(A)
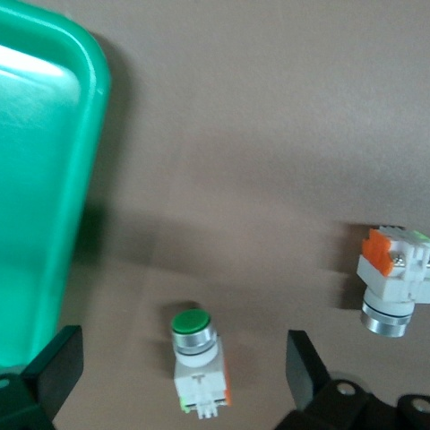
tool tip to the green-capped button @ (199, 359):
5.6 cm
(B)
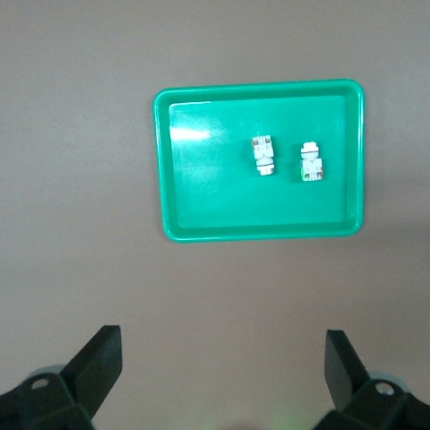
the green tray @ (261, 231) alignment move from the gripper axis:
3.6 cm to the right, 0.2 cm up
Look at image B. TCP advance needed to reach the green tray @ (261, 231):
43.9 cm
